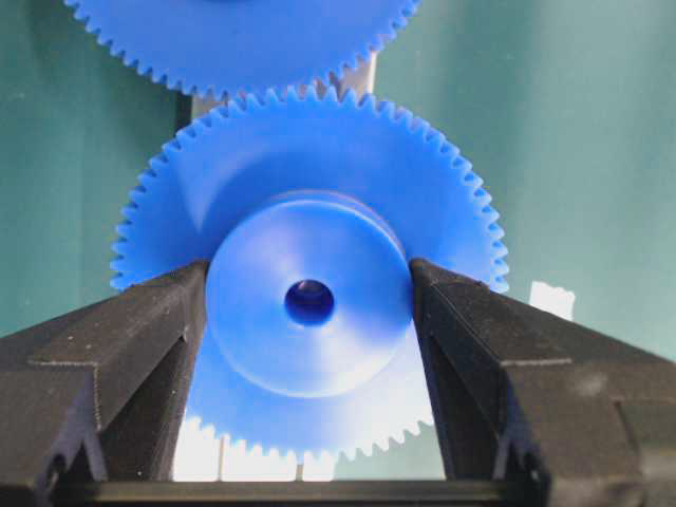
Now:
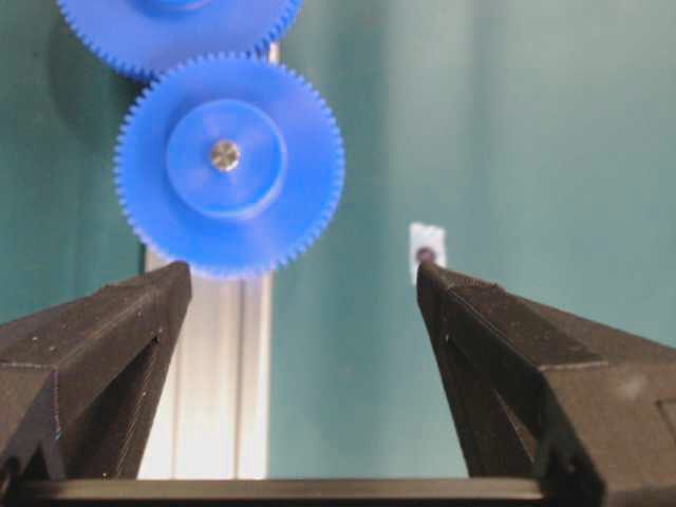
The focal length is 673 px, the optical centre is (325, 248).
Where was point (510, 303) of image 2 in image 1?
on the gripper
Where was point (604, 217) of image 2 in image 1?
out of view
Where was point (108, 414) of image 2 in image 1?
on the gripper
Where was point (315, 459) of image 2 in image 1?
out of view
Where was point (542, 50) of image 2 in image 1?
out of view
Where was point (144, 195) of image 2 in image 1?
hidden
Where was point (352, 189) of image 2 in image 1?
hidden
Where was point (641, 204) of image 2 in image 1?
out of view
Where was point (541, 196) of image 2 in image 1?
out of view
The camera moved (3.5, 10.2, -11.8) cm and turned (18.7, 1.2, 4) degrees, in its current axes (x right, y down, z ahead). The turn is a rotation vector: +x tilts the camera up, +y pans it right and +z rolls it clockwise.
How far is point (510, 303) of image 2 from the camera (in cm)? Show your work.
In image 1: it moves with the camera, so can't triangulate
Estimated depth: about 12.7 cm
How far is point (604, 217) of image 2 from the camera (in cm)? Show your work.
In image 1: out of view, so can't triangulate
Estimated depth: about 36.7 cm
